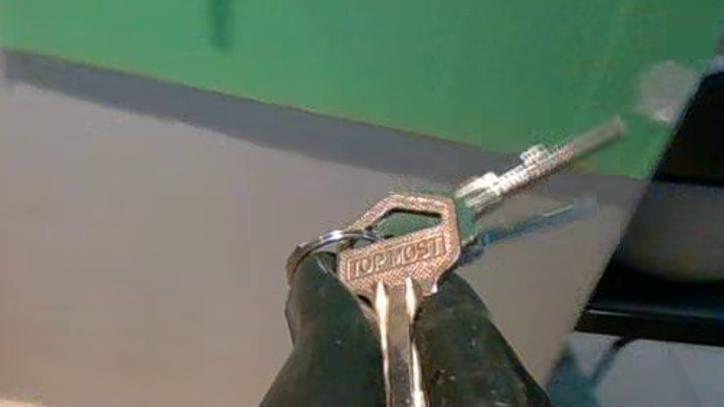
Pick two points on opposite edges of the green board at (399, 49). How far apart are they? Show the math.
True size ≈ 60.4 cm
Edges: (6, 49), (713, 49)
Size in the image = 713 − 6 = 707 px
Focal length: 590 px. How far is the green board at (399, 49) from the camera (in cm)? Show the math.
Depth = focal length × true size / size in the image = 590 × 60.4 / 707 = 50.4 cm
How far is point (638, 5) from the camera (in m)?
0.445
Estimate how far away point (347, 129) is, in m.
0.539
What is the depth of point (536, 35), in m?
0.467
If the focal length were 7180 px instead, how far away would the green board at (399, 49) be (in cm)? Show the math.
Depth = focal length × true size / size in the image = 7180 × 60.4 / 707 = 613.4 cm
